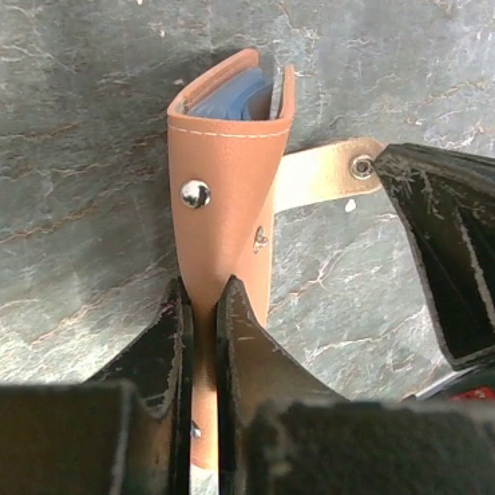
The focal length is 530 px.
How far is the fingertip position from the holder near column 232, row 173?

Estimated at 5.0 cm.

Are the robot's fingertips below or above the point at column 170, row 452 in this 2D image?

In the 2D image, the robot's fingertips are above the point at column 170, row 452.

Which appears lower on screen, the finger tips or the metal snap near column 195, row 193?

The finger tips are lower in the 2D image.

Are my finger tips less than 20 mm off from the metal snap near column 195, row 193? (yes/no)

no

